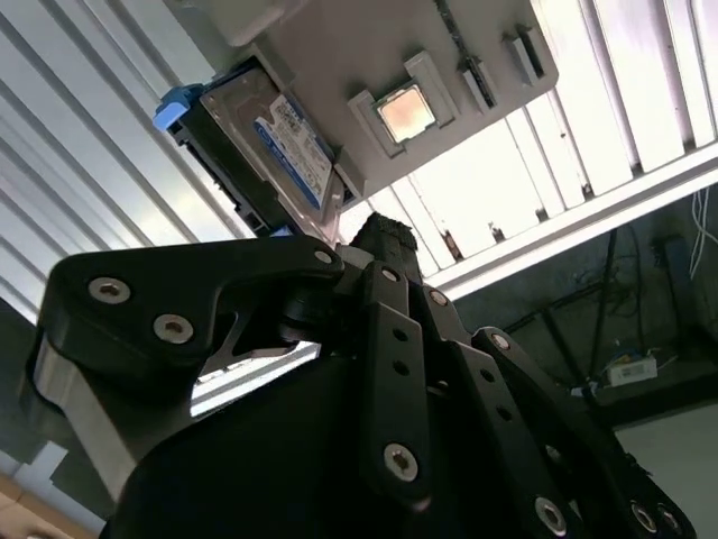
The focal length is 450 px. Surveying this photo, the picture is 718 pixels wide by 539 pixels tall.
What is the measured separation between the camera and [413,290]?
135mm

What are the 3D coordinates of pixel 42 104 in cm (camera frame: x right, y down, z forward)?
(-24.9, -12.7, 34.6)

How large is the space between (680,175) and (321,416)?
0.401 m

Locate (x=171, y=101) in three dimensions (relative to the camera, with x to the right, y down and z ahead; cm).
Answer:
(-7.8, -6.9, 18.4)

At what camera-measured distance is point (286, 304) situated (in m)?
0.109

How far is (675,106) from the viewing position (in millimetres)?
332

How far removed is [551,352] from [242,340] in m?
1.548

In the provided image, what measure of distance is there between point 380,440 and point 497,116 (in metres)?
0.315

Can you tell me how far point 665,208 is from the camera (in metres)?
1.254

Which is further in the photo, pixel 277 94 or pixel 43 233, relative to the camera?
pixel 43 233

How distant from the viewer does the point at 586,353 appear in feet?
4.865

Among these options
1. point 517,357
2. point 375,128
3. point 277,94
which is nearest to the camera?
point 517,357

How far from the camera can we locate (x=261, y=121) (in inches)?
9.50

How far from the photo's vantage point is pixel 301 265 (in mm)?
108

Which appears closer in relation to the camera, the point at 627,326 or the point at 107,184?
the point at 107,184

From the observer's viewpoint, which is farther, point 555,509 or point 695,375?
point 695,375

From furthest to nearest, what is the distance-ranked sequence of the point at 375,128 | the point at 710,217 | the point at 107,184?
the point at 710,217, the point at 107,184, the point at 375,128

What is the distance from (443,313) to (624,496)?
0.191 ft

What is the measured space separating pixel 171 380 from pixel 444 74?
0.996ft

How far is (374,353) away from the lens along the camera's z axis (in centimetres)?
8.7

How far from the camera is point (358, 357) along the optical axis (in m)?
0.094

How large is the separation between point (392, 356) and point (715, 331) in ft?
6.001

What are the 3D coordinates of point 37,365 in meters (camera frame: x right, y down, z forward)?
(-0.058, 0.018, 0.079)
